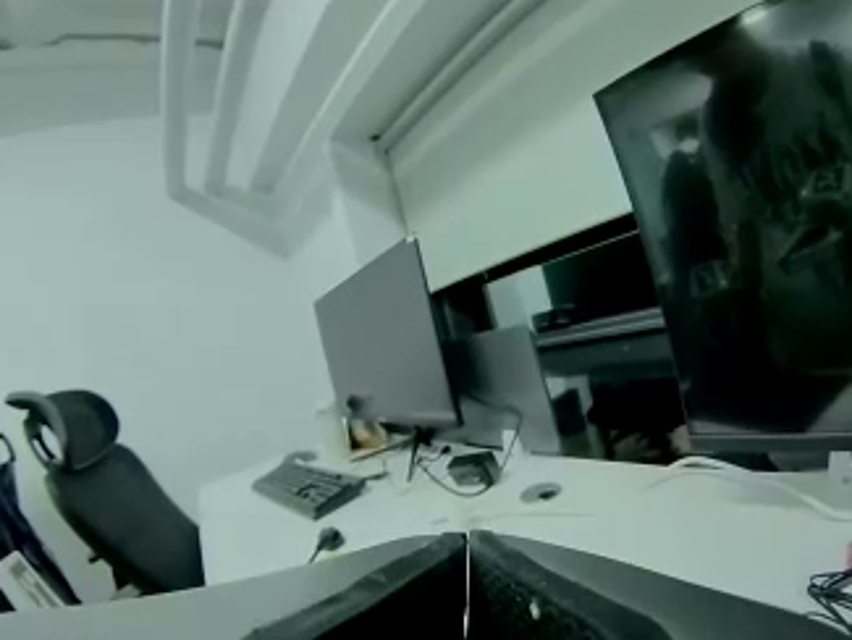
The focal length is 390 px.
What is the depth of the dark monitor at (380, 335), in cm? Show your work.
Actual span ≈ 35.4 cm
Edges: (364, 268), (402, 426)
Span in pixels = sqrt((402 - 364)^2 + (426 - 268)^2) = 163 px
Depth = focal length * actual span / span in pixels = 390 * 35.4 / 163 = 84.7 cm
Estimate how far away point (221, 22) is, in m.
1.70
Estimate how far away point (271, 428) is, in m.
1.64
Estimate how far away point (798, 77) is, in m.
0.20
